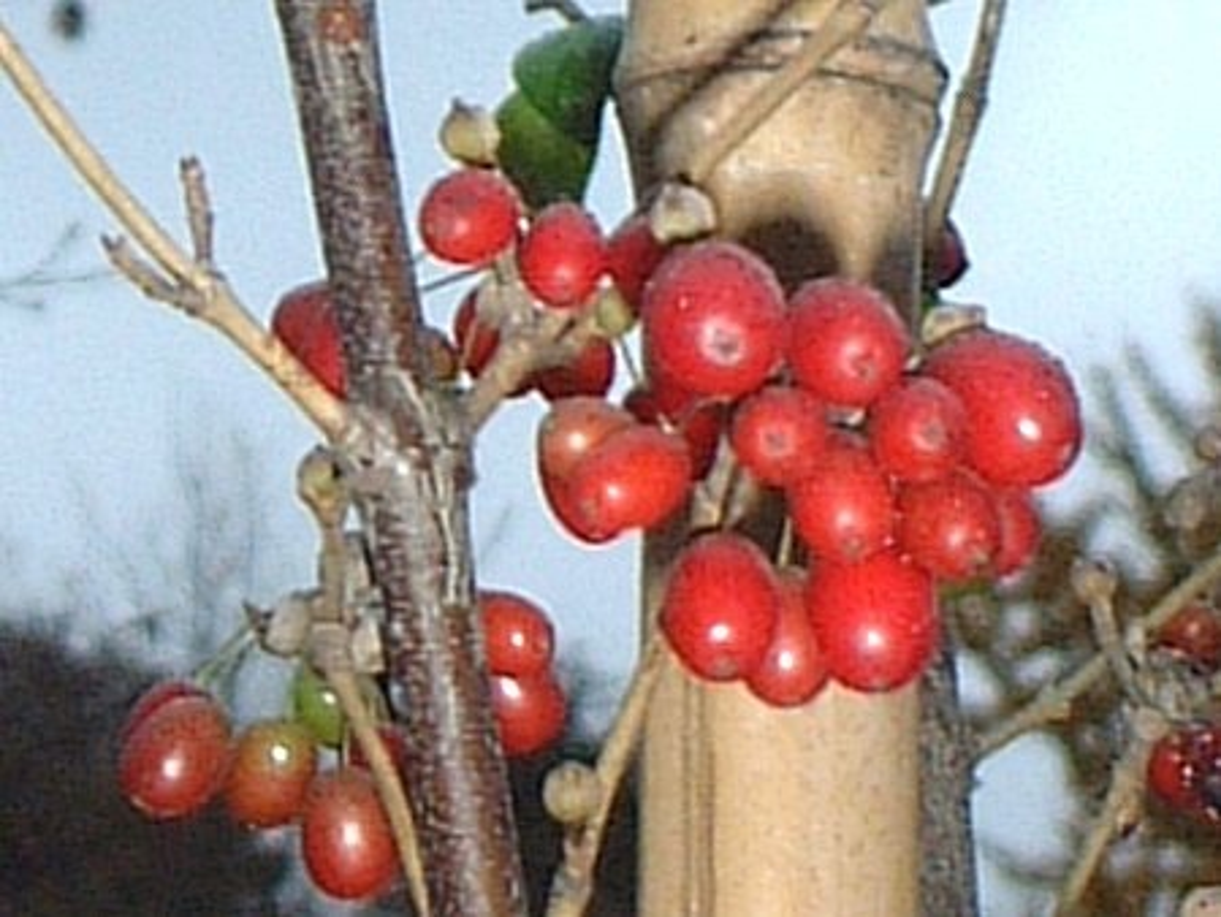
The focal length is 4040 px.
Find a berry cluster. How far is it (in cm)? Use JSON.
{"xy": [769, 416], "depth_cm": 22.6}
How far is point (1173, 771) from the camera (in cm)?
30.3
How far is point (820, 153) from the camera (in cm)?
24.7
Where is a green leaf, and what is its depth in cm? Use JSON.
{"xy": [571, 74], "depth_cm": 30.9}
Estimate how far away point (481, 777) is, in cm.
21.2
